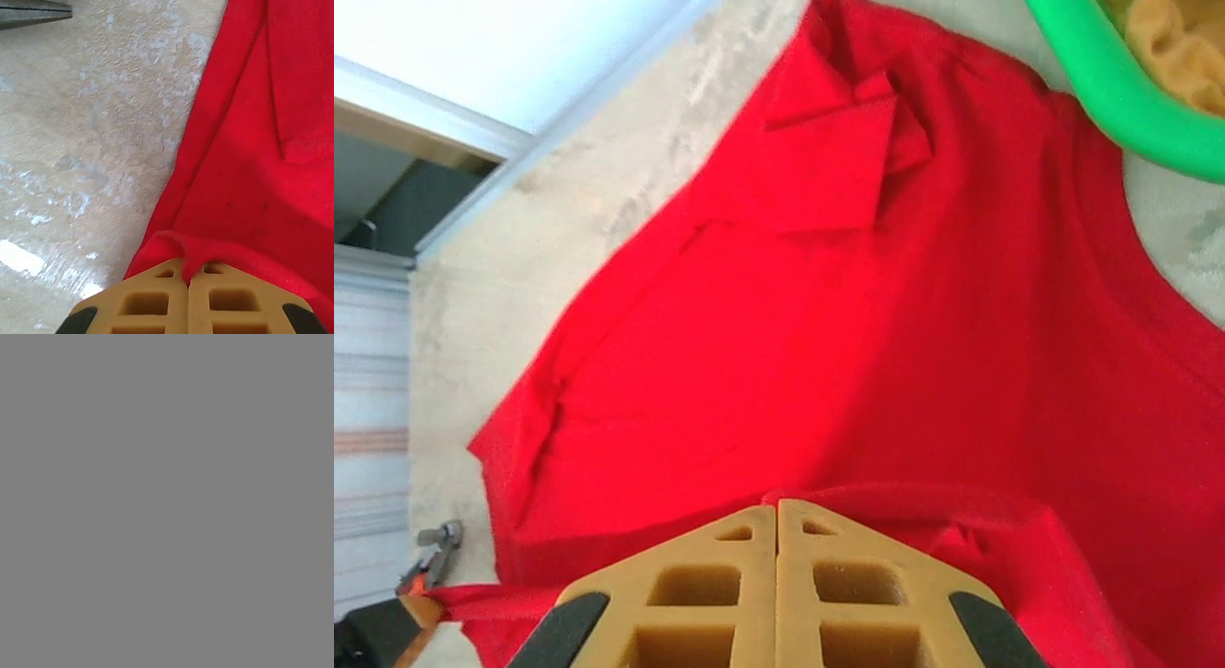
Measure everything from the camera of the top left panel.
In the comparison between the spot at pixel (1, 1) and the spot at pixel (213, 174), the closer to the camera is the spot at pixel (1, 1).
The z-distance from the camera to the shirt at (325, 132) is 13.8 cm.
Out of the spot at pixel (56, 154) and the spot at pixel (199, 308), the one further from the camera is the spot at pixel (56, 154).
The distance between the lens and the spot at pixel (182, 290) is 7.1 cm.
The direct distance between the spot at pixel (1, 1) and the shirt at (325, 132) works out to 14.8 cm.
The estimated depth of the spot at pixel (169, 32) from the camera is 13.7 cm.
